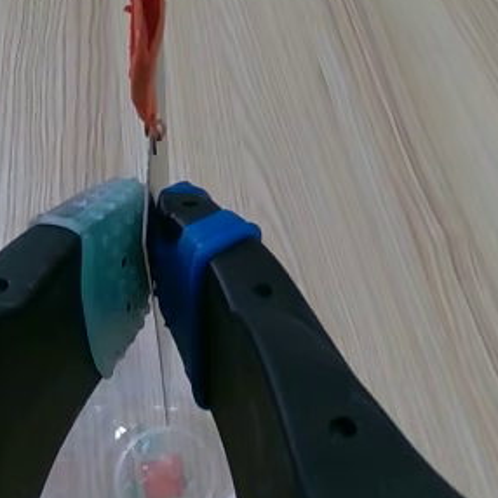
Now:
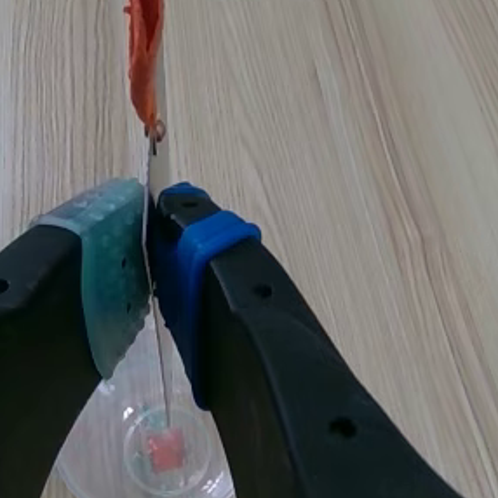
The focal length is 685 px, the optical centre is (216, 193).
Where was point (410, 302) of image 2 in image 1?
[438, 304]
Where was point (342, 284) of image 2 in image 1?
[360, 287]
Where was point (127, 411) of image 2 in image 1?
[119, 431]
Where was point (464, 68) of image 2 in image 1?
[480, 64]
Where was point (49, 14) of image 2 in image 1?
[42, 29]
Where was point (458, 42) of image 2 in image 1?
[472, 39]
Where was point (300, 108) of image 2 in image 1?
[306, 109]
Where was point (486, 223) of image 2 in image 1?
out of view
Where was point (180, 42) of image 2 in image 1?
[177, 50]
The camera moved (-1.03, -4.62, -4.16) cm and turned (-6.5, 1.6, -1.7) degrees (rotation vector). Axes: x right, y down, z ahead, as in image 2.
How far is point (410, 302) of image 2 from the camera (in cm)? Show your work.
Same point in image 1: (438, 304)
Lens distortion: small
Without the rotation = (438, 304) rotated by (6.5, -1.6, 1.7) degrees = (412, 231)
Shift in y = 231 - 302 = -71 px
Pixels from centre = 231 - 193 = 38 px
Depth = (focal length × move down - pixels from centre × move ahead) / shift = (685 × (-4.62) - 38 × (-4.16)) / (-71) = (-3164.7 - (-158.08)) / (-71) = -3006.62 / (-71) = 42.3 cm
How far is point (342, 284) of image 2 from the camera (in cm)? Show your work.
Same point in image 1: (360, 287)
Lens distortion: small
Without the rotation = (360, 287) rotated by (6.5, -1.6, 1.7) degrees = (337, 212)
Shift in y = 212 - 284 = -72 px
Pixels from centre = 212 - 193 = 19 px
Depth = (focal length × move down - pixels from centre × move ahead) / shift = (685 × (-4.62) - 19 × (-4.16)) / (-72) = (-3164.7 - (-79.04)) / (-72) = -3085.66 / (-72) = 42.9 cm
